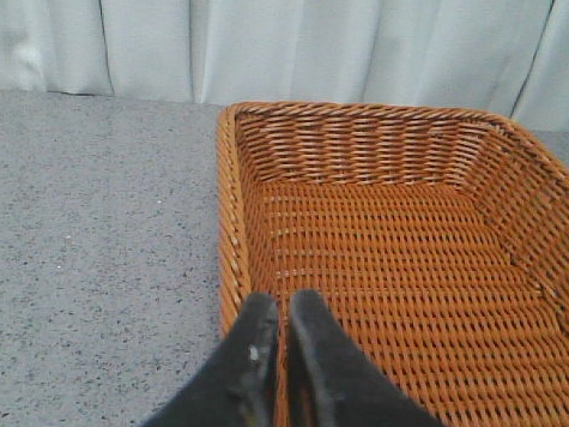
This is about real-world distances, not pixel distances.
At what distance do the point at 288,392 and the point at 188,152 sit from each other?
0.420 metres

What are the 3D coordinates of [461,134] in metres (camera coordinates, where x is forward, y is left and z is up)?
(0.478, -0.143, 0.064)

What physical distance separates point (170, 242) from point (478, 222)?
0.227m

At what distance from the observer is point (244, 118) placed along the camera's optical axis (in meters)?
0.445

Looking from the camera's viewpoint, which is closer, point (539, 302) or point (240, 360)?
point (240, 360)

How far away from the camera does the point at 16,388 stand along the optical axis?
292 mm

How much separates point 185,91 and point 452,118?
0.269 m

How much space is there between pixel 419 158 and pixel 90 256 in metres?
0.265

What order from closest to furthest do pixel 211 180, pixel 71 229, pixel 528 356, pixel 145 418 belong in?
pixel 145 418 < pixel 528 356 < pixel 71 229 < pixel 211 180

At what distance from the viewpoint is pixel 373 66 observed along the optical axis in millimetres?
609

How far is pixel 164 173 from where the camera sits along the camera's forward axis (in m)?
0.479

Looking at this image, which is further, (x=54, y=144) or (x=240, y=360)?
(x=54, y=144)

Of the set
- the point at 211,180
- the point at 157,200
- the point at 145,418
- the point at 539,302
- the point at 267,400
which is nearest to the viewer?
the point at 267,400

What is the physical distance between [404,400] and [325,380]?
0.010 m

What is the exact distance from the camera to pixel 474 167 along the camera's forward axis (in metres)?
0.475

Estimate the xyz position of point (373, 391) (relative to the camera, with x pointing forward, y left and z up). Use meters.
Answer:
(0.075, -0.011, -0.022)

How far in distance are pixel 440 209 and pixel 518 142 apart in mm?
78

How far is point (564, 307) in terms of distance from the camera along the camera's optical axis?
0.358 m

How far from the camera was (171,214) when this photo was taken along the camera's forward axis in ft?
1.413

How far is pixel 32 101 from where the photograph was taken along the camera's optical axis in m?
0.565

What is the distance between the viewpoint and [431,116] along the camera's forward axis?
0.469 metres

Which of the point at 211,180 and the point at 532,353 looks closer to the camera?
the point at 532,353

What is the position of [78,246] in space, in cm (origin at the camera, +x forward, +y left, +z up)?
(38.9, 13.5, -2.1)
